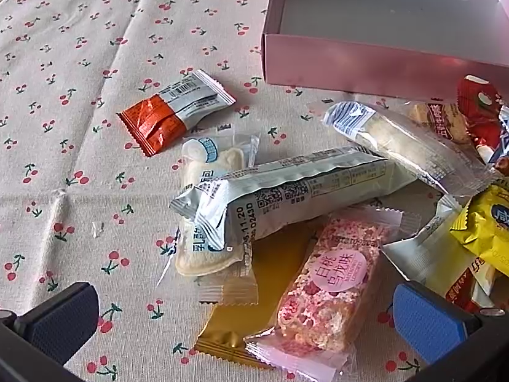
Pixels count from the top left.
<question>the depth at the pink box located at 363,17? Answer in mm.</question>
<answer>Approximately 399 mm.</answer>
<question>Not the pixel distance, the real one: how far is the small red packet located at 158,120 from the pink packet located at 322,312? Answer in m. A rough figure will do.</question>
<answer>Approximately 0.18 m.</answer>
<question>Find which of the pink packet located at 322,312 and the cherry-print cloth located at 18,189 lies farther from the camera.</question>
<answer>The cherry-print cloth.</answer>
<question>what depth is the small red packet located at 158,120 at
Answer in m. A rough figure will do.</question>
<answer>Approximately 0.31 m.</answer>
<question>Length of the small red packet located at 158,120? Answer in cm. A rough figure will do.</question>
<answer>Approximately 7 cm.</answer>
